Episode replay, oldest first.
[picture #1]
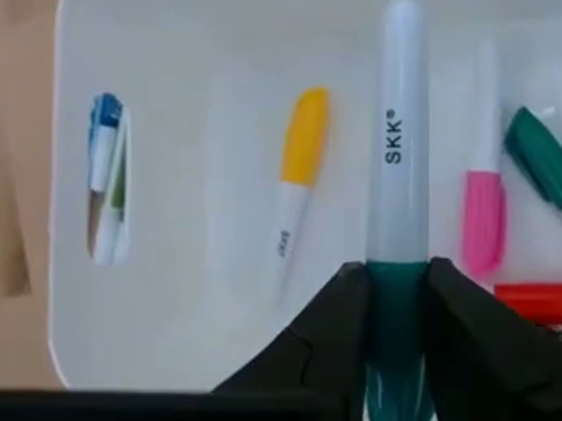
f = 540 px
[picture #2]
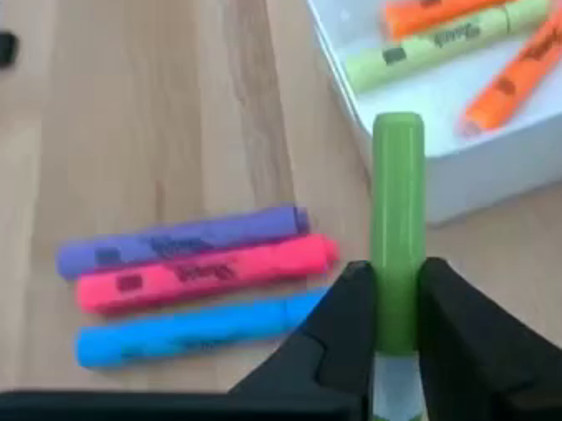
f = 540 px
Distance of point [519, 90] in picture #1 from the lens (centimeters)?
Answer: 19 cm
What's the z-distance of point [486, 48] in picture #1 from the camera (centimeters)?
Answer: 20 cm
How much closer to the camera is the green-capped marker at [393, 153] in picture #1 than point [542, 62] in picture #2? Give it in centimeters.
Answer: 16 cm
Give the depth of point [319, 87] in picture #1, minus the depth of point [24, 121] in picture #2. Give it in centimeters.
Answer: -11 cm
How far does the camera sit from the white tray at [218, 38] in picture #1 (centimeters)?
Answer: 23 cm
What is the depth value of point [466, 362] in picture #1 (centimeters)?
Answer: 7 cm
